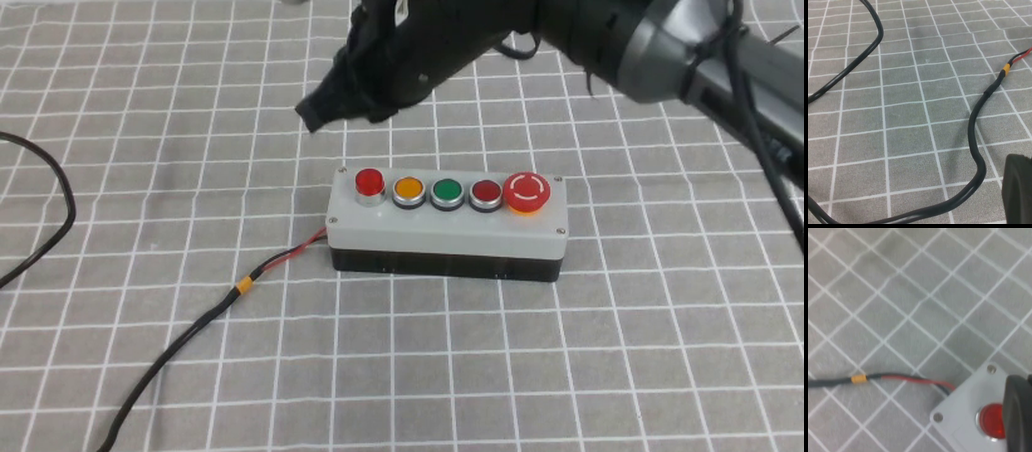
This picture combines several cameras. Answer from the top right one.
how far point <883, 54> from point <905, 51>
(Unit: centimetres) A rough figure will do. Tell me briefly.
=> 3 centimetres
Estimate the true distance between point <815, 155> and point <918, 48>. (Unit: centimetres) A rough figure will do. Tell me briefly.
=> It's about 21 centimetres.
closer one? point <883, 54> / point <815, 155>
Tell me briefly.
=> Point <815, 155>, I think.
which one is more distant point <856, 30> or point <818, 81>
Tell me briefly.
=> The more distant is point <856, 30>.
Please give distance of point <990, 162> from point <856, 30>. (Unit: centimetres) A rough figure will do. Tell me briefly.
=> ~32 centimetres
Less than 80 centimetres from the camera: is that where point <905, 51> is? (yes/no)
=> yes
